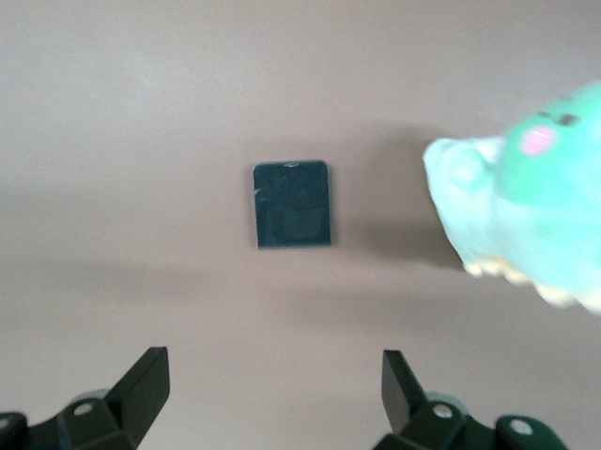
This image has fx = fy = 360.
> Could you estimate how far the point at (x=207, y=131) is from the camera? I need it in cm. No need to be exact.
35
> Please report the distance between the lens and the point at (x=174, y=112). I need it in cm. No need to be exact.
34
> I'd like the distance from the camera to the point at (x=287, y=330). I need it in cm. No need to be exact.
39
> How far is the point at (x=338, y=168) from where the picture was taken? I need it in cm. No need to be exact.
35
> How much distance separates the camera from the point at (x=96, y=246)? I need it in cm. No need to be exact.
37
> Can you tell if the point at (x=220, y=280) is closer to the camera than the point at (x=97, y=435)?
no
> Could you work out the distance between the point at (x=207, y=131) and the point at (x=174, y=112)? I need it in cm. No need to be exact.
4
